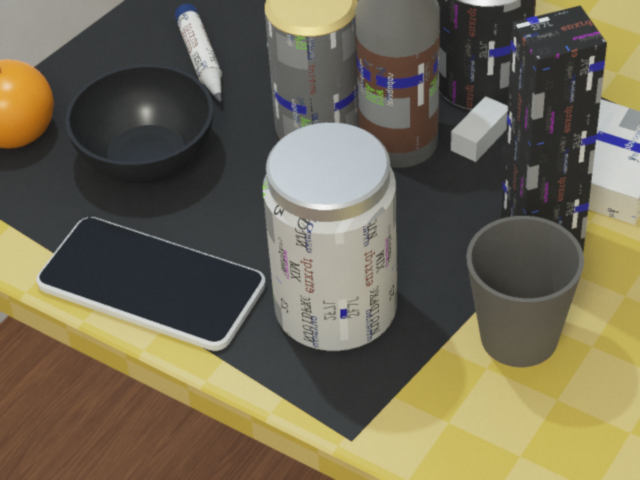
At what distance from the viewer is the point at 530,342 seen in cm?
103.2

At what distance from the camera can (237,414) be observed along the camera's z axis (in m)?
1.053

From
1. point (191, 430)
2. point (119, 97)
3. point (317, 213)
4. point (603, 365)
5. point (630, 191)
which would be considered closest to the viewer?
point (317, 213)

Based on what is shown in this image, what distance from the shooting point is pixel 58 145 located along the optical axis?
4.011 feet

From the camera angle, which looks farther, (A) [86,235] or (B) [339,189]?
(A) [86,235]

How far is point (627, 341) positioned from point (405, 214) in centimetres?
18.9

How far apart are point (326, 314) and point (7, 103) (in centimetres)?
30.9

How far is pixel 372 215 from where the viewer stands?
3.246 ft

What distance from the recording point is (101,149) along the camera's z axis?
47.48 inches

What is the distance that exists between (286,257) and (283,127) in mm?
202

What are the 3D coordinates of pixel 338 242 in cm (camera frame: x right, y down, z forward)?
(1.1, 0.2, 99.0)

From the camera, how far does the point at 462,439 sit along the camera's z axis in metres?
1.020

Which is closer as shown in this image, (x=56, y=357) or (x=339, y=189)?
(x=339, y=189)

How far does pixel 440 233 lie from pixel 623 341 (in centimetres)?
15.6

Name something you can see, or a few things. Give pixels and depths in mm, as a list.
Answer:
- cup (523,272): 1069 mm
- box (553,118): 1011 mm

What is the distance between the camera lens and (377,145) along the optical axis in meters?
1.006

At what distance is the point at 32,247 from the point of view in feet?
3.777

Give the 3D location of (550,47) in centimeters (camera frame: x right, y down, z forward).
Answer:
(14.0, -11.7, 97.7)
